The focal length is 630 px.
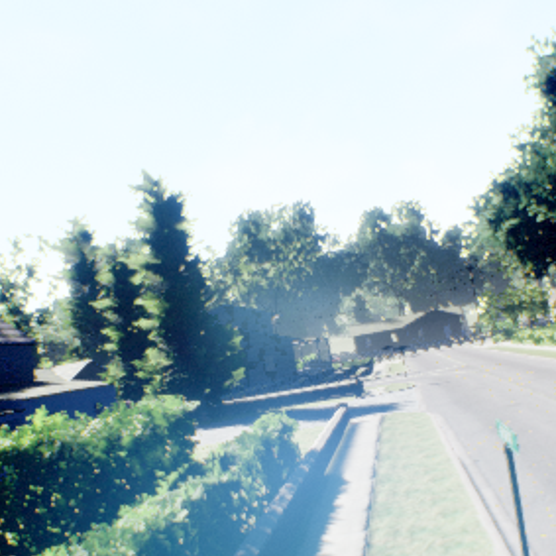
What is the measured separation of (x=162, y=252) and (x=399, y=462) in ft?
92.4

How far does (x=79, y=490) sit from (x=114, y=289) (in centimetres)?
5102

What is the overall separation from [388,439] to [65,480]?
459 inches

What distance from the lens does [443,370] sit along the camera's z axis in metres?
47.7

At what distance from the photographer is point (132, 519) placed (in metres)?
7.63

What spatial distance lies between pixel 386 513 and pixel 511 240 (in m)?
42.5

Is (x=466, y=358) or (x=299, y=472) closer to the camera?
(x=299, y=472)

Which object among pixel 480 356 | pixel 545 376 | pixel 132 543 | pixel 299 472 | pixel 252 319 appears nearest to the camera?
pixel 132 543

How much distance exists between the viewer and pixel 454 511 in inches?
416

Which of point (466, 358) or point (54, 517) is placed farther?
point (466, 358)

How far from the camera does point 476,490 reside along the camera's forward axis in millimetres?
12129

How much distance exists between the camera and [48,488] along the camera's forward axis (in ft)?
34.4

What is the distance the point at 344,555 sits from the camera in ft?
30.8

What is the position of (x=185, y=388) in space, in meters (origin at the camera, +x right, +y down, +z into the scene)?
(-5.72, 7.14, 39.25)

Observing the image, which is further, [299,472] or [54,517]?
[299,472]

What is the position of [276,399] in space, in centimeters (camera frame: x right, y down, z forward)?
(-5, 823, 4068)

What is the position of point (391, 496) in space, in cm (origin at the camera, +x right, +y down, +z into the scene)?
(239, 458, 1244)

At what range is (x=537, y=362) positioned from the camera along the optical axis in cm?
3989

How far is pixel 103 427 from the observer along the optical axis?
35.4 ft

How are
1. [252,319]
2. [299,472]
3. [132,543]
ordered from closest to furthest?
[132,543]
[299,472]
[252,319]

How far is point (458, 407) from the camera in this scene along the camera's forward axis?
2472 cm

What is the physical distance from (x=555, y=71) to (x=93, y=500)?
4671 centimetres

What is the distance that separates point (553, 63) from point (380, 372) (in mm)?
28760
